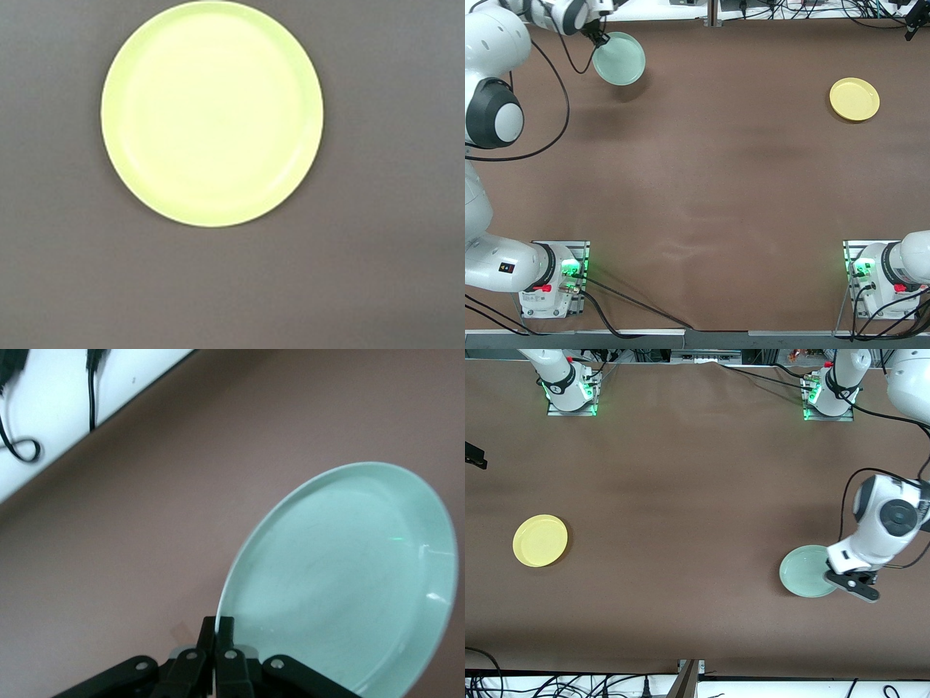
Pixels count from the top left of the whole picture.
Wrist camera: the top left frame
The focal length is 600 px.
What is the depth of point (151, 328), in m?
0.563
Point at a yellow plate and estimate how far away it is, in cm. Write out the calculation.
Location: (212, 114)
Opposite edges: (212, 0), (212, 227)
Size in pixels = 227 - 0 = 227 px
Actual size ≈ 18.9 cm
Depth = focal length · actual size / size in pixels = 600 · 18.9 / 227 = 50.0 cm
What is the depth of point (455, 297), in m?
0.552
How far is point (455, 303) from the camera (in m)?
0.554
